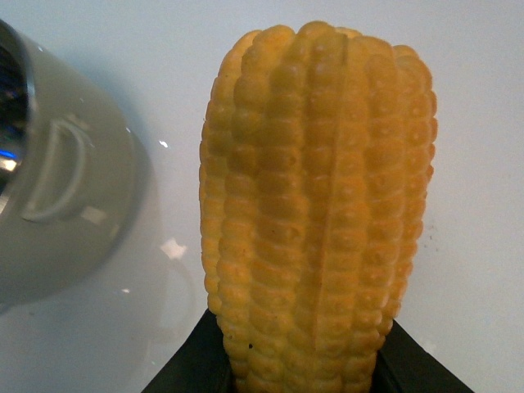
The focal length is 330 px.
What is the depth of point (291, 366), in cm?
6.4
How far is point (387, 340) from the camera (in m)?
0.068
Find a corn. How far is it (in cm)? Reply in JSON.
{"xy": [319, 133], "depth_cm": 6.1}
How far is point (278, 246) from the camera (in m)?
0.063
